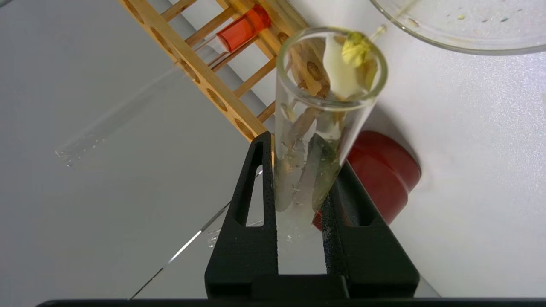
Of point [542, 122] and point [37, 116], point [542, 122] is lower.
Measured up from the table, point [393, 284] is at 11.4 cm.
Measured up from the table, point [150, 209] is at 22.7 cm.
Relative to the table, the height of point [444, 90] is 0.0 cm.
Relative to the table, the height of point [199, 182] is 15.2 cm.
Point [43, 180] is 29.7 cm above the table.
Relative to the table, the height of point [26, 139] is 27.5 cm.
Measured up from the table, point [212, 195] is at 15.2 cm.
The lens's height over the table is 12.6 cm.
